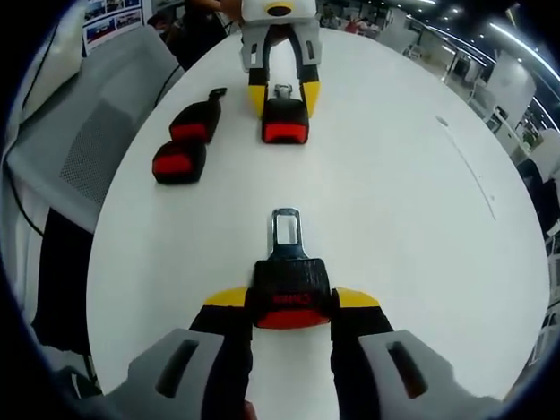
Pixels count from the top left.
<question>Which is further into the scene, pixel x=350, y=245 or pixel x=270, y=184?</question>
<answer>The more distant is pixel x=270, y=184.</answer>
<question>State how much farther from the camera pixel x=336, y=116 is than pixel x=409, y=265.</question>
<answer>11.2 centimetres, approximately.</answer>
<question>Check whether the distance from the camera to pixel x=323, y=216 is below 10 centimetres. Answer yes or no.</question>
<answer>no</answer>
